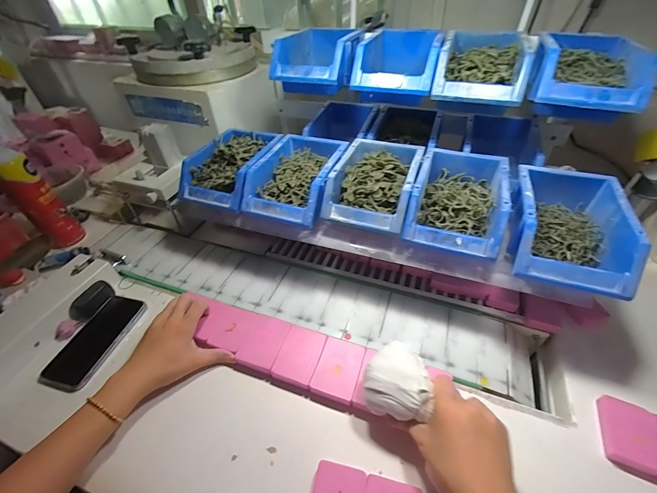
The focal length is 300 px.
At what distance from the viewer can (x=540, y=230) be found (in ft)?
1.367

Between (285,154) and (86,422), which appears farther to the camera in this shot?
(285,154)

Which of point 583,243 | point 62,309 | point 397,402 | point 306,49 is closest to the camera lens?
point 397,402

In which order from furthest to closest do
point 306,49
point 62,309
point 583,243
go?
point 306,49 → point 62,309 → point 583,243

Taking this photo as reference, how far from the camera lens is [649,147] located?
1.538 ft

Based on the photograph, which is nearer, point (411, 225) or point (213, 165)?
point (411, 225)

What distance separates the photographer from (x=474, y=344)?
43.9cm

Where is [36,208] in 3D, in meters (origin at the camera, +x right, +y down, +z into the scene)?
(-0.584, -0.076, 0.602)

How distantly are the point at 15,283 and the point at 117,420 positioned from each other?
0.392 meters

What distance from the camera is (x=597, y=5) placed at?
579mm

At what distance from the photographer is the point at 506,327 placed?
0.463 metres

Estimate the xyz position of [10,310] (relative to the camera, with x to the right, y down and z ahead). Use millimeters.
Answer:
(-511, 102, 483)

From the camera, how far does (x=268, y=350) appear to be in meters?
0.430

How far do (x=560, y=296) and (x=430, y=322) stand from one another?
168mm

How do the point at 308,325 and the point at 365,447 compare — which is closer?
the point at 365,447

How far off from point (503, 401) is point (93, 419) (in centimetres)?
49.8

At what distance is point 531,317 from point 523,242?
0.172 m

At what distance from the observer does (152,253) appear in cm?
60.2

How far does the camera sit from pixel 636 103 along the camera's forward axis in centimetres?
37.4

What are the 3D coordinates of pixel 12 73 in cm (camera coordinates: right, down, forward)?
(-90.4, -49.7, 86.2)

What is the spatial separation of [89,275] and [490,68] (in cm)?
73.2

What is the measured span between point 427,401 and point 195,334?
330 mm

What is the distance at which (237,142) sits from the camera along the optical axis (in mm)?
532
